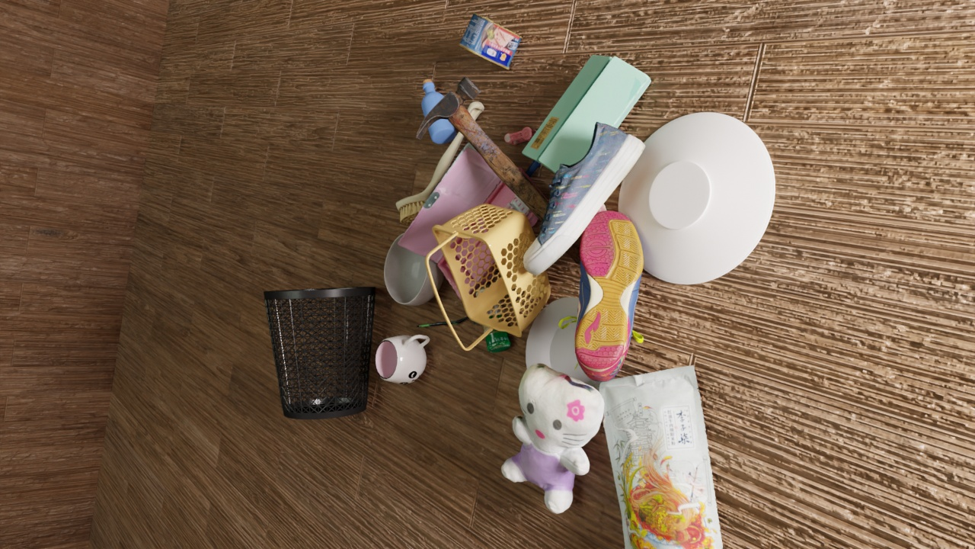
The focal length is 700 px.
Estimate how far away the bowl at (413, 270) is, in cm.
129.1
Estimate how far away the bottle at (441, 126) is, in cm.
130.7
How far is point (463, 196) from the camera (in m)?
1.123
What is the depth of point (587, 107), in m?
1.000
